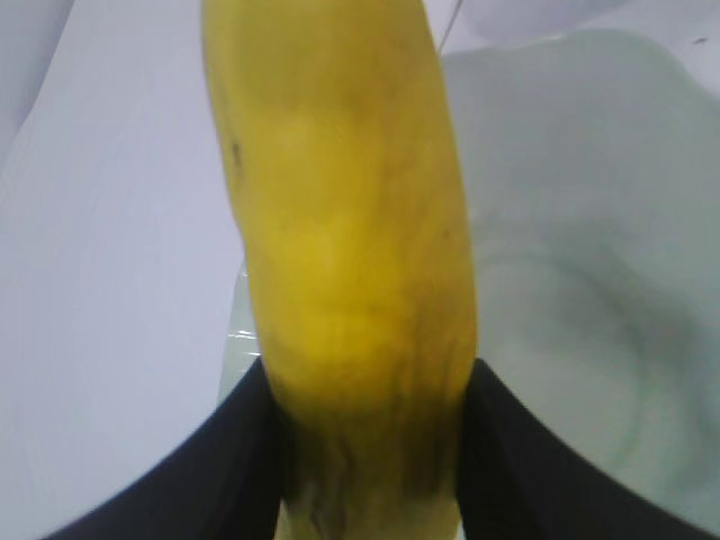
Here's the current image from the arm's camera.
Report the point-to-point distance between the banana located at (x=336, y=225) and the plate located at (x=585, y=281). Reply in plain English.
About 135 millimeters apart.
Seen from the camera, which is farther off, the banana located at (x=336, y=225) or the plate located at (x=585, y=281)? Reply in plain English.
The farther one is the plate.
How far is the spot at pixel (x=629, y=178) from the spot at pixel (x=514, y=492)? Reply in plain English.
About 142 millimeters, straight-line.
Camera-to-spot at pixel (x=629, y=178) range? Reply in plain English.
Estimated at 186 millimeters.
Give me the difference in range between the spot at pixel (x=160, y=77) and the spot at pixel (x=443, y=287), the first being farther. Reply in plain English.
Around 347 millimeters, I think.
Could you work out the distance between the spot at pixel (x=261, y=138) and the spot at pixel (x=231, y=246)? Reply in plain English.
Around 257 millimeters.
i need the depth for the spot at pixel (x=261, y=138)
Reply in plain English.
Maybe 76 millimeters.
